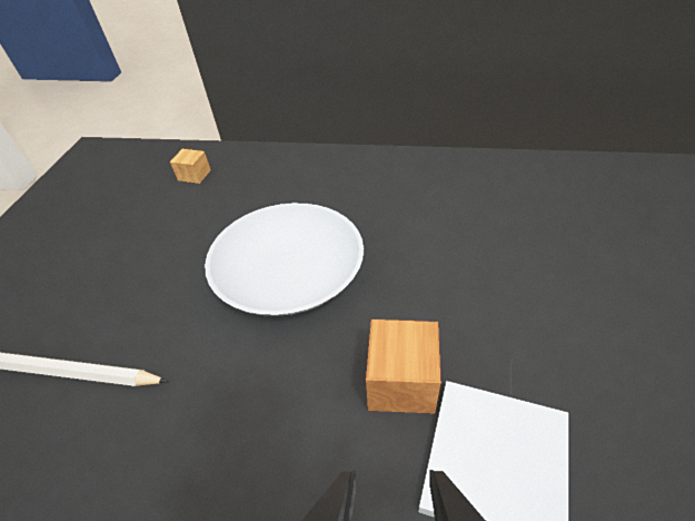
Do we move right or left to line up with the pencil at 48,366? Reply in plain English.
The side of the gripper that the pencil at 48,366 is on is the left.
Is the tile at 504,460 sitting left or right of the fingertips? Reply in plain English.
Relative to the gripper, the tile at 504,460 is on the right.
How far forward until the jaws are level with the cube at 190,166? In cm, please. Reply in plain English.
In the pointing direction, the distance still to close between the jaws and the cube at 190,166 is 27.6 centimetres.
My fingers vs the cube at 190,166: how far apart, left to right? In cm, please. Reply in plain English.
Relative to the jaws, the side-to-side position of the cube at 190,166 is 17.8 centimetres left.
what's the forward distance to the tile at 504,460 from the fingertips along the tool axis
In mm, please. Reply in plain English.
For the fingertips to be even with the tile at 504,460, the arm must advance 105 millimetres.
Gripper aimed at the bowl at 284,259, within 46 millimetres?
No
